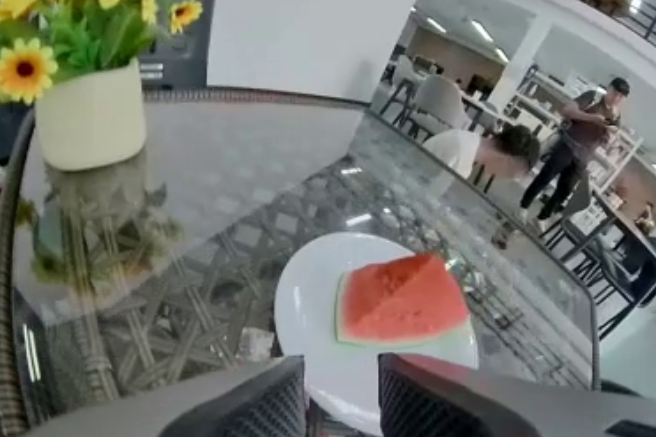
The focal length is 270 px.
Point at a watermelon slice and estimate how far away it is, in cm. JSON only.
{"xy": [405, 301], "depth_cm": 15.4}
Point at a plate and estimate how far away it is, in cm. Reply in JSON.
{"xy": [340, 370], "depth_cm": 14.5}
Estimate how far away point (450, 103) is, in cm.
159.0
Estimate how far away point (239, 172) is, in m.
0.26
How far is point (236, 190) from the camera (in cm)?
23.8
